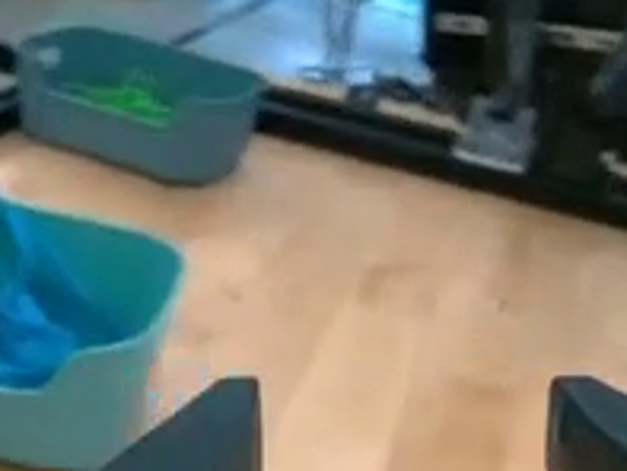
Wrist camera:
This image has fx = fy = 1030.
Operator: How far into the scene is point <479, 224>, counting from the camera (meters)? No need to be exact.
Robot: 0.69 meters
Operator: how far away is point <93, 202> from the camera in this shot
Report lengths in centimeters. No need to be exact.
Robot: 60 centimeters
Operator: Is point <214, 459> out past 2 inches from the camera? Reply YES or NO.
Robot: YES
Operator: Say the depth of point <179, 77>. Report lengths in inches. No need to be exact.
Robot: 29 inches
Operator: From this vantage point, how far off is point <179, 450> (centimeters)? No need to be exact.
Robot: 9 centimeters
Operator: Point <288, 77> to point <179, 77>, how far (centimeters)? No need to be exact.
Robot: 19 centimeters
